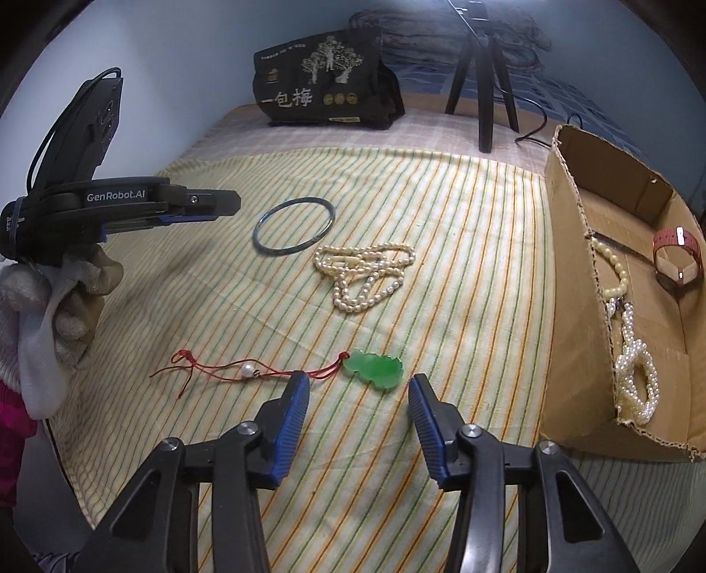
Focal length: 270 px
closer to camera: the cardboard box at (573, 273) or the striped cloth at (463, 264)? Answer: cardboard box
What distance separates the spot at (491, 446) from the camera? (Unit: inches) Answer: 2.6
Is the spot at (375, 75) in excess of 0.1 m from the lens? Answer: yes
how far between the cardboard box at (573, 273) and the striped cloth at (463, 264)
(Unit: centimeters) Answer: 7.3
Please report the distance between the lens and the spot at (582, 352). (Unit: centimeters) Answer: 8.0
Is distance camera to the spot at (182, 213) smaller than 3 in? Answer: no
